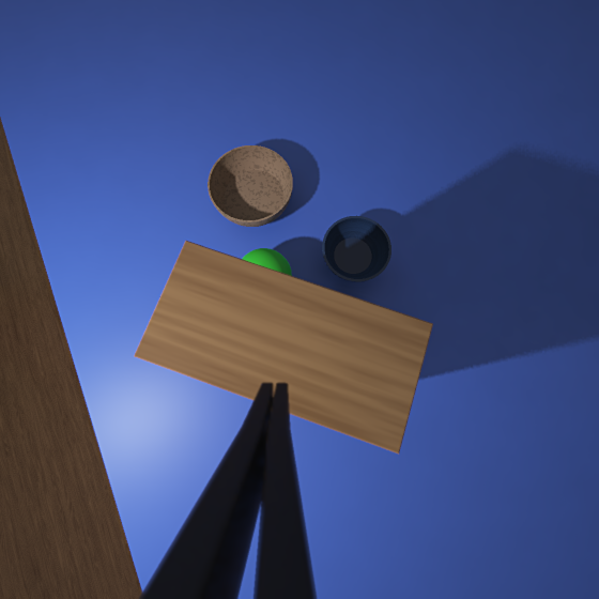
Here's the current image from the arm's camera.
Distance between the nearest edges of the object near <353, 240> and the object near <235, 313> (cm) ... 6.6 centimetres
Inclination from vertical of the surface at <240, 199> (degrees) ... 90°
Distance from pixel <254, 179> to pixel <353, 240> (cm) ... 16.5 centimetres
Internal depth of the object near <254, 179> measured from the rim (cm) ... 3.4 centimetres
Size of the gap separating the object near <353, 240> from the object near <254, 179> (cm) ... 6.2 centimetres
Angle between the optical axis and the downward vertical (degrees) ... 11°
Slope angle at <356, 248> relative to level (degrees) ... 0°
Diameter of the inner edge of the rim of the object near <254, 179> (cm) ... 10.4 centimetres
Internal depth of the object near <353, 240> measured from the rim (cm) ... 2.8 centimetres
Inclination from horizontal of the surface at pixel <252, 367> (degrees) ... 0°
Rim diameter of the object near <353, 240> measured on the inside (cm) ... 7.9 centimetres
